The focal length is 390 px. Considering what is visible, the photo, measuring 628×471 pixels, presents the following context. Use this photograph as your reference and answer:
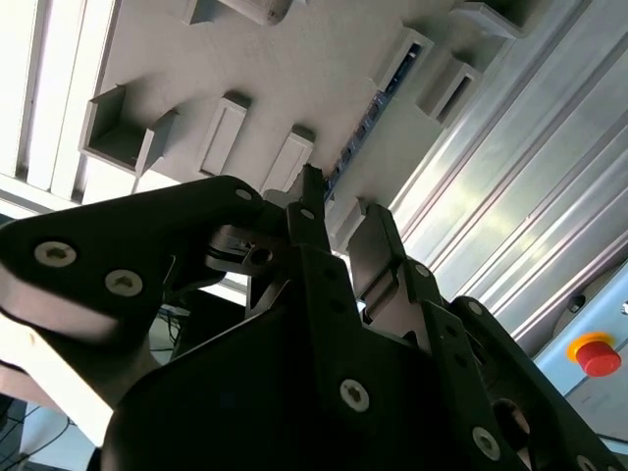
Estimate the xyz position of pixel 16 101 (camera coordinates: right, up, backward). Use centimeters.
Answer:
(-19.7, 8.7, -25.5)

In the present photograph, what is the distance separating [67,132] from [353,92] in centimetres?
19.8

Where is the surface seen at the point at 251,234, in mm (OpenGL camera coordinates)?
(-17, 0, -109)

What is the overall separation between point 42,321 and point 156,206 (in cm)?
3.5

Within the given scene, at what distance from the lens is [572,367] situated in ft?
1.105

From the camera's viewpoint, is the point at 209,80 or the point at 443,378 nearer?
the point at 443,378

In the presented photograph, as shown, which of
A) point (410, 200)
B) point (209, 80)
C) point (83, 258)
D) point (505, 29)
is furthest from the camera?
point (410, 200)

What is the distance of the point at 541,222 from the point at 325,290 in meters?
0.279

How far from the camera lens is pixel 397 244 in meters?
0.139

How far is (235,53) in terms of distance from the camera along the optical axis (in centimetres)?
23.3

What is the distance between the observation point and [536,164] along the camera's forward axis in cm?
27.6

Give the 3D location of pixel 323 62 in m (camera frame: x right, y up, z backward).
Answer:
(0.006, 0.104, -0.236)

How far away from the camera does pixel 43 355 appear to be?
0.220ft

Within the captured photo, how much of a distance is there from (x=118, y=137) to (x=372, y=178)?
0.562 ft

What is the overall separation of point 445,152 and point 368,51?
89 millimetres

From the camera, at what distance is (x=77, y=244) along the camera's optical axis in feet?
0.239

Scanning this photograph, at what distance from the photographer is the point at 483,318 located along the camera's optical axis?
12.1 cm

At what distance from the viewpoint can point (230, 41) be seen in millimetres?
230

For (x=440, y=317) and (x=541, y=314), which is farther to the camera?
(x=541, y=314)

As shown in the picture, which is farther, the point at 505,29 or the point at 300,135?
the point at 300,135

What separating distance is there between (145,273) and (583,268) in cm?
36.2

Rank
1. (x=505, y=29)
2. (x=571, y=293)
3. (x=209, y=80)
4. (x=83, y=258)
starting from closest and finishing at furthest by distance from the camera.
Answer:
(x=83, y=258) → (x=505, y=29) → (x=209, y=80) → (x=571, y=293)

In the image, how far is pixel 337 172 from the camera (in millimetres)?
267
